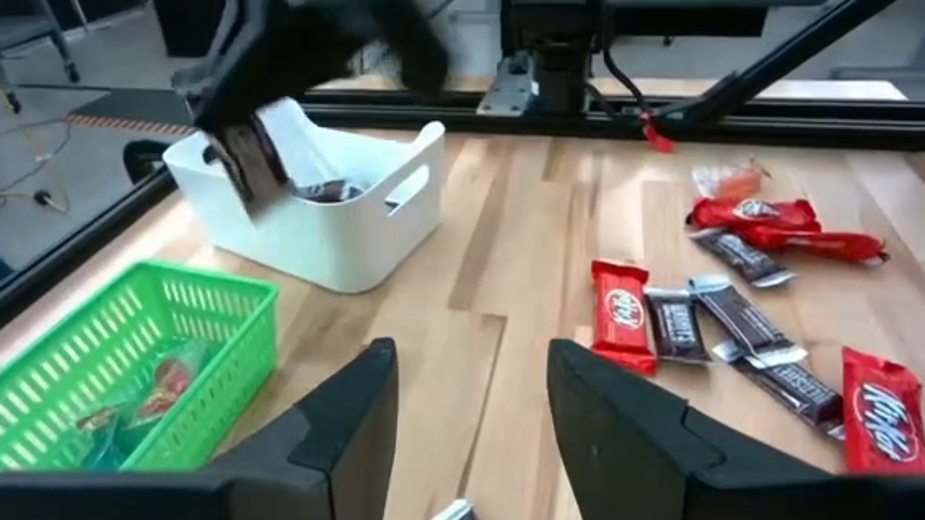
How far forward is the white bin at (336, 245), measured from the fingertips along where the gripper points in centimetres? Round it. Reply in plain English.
About 24 centimeters.
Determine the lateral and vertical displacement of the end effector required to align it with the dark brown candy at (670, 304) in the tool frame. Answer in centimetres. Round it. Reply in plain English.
The gripper should go 15 centimeters to the right and 8 centimeters down.
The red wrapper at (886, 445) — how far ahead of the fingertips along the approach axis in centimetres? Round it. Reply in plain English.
Looks like 11 centimeters.
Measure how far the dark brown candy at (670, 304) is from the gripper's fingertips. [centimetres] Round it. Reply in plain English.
I'd put it at 27 centimeters.
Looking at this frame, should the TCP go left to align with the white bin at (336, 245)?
Yes.
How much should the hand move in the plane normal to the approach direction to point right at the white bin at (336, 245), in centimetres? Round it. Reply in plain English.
The sideways and vertical offset from the gripper's axis to the white bin at (336, 245) is 7 centimeters to the left and 5 centimeters down.
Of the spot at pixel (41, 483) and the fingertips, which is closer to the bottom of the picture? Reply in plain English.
The spot at pixel (41, 483) is nearer the bottom of the picture than the fingertips.
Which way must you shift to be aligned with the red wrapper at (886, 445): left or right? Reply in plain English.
Right, judging by the image.
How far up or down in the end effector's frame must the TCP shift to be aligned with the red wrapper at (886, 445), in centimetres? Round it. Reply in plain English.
The TCP, moving up or down in the end effector's frame to center on the red wrapper at (886, 445), needs to go 11 centimeters down.
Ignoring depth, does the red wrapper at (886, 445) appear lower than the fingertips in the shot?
Yes.
